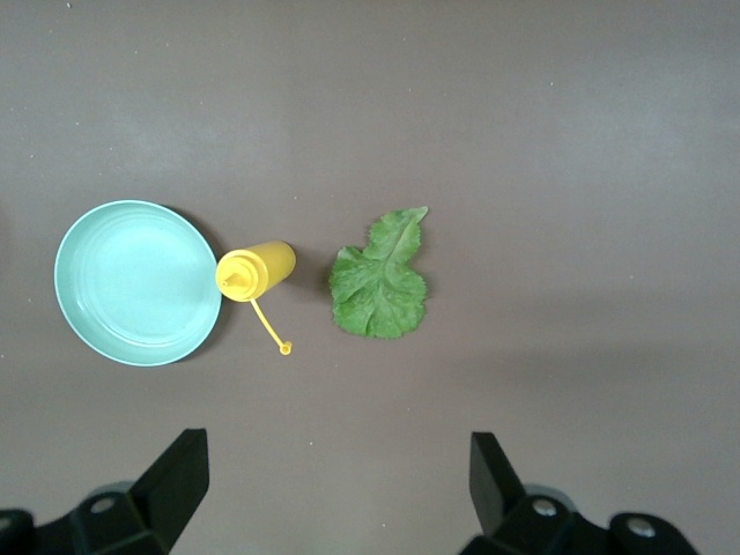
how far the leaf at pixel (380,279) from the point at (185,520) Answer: I'd say 16.1 inches.
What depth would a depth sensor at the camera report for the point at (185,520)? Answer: That's 5.3 inches.
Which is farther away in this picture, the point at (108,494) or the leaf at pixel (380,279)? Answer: The leaf at pixel (380,279), by depth.
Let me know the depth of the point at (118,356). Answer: Approximately 21.2 inches.
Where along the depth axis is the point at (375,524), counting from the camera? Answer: I'd say 23.6 inches.
